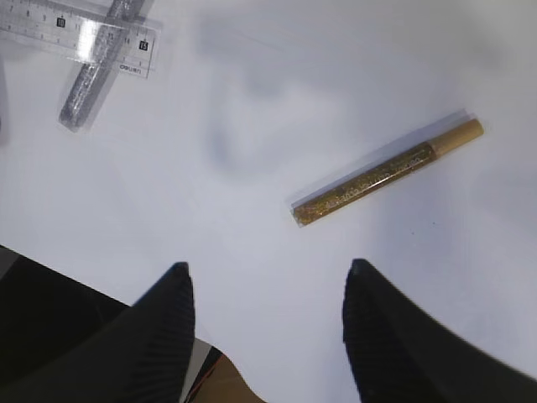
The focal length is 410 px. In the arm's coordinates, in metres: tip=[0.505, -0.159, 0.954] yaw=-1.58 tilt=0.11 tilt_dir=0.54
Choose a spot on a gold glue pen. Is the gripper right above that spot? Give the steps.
Gold glue pen: at (386, 172)
Where the gripper would land: (275, 144)
Offset right in the picture: about 0.071 m
Offset up in the picture: about -0.014 m
Picture right, in the arm's axes = (cos(yaw), sin(yaw)) = (cos(-1.58), sin(-1.58)) = (-0.009, -1.000)
Picture up, in the arm's axes = (-sin(yaw), cos(yaw)) = (1.000, -0.009)
Move = offset right * picture right + offset up * picture up = 0.071 * (-0.009, -1.000) + (-0.014) * (1.000, -0.009) = (-0.015, -0.071) m
New position = tip + move = (0.505, -0.159) + (-0.015, -0.071) = (0.490, -0.230) m
Length of the move = sqrt((-0.015)^2 + (-0.071)^2) = 0.073 m
Lined up (within 0.02 m)? 0.073 >= 0.02, so no
